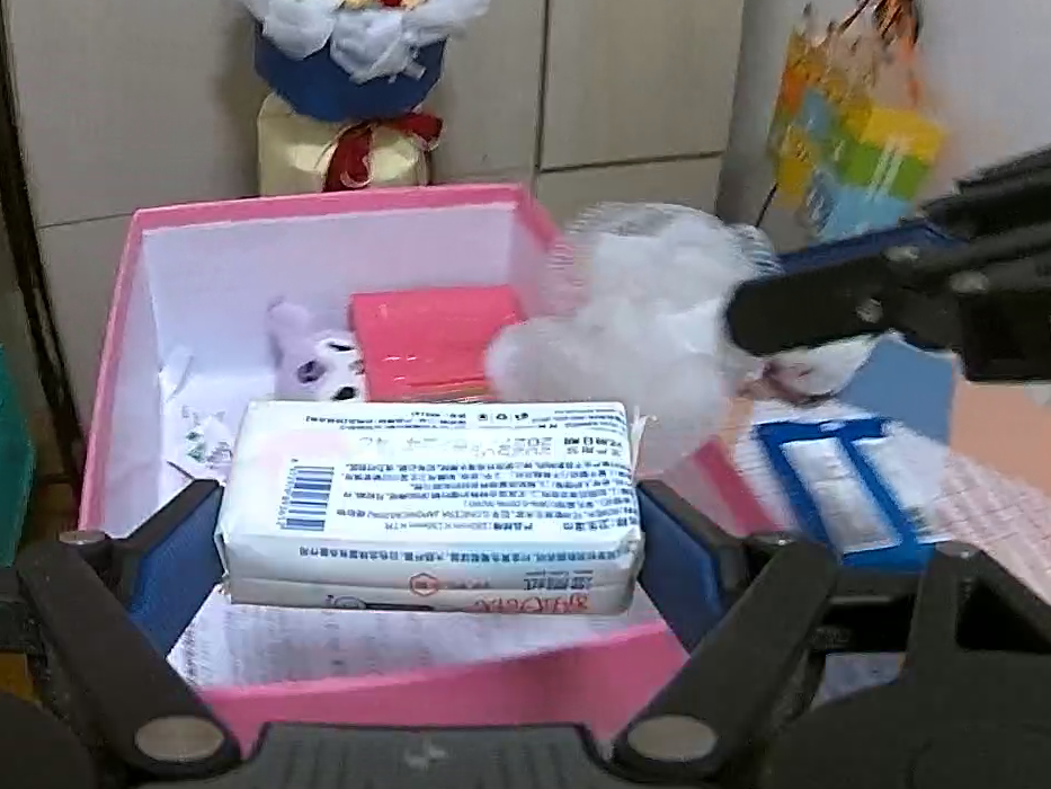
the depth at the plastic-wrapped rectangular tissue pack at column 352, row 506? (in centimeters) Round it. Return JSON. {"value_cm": 14}
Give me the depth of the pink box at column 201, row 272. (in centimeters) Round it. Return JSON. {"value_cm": 43}
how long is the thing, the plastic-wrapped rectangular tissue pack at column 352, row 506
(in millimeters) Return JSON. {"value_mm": 69}
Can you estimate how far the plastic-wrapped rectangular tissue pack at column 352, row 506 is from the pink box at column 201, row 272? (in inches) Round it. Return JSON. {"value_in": 13}
